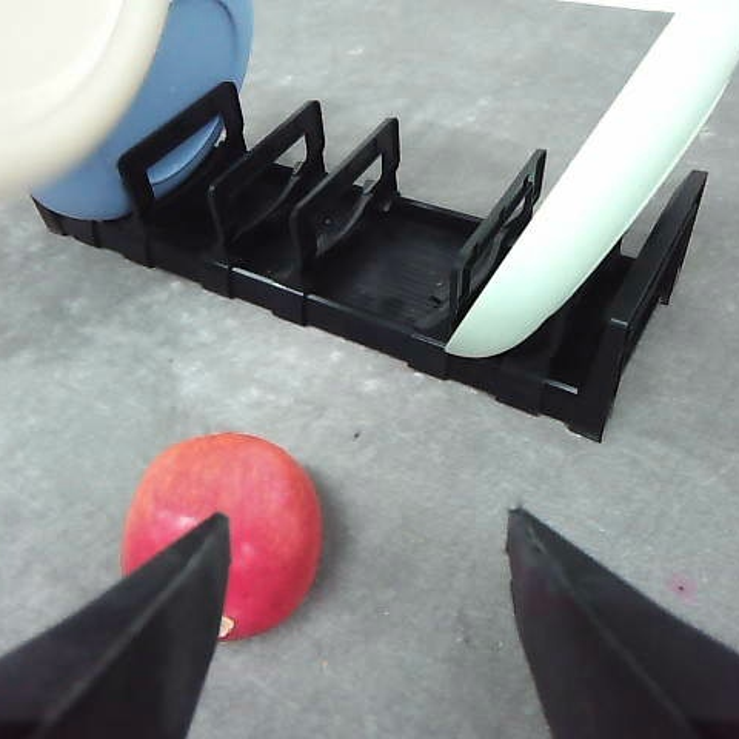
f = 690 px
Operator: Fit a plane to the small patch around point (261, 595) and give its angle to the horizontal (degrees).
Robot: 73
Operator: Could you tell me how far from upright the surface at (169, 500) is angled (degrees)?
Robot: 75
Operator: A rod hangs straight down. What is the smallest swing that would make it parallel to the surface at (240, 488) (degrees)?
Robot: 69
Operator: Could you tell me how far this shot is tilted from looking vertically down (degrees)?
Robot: 42
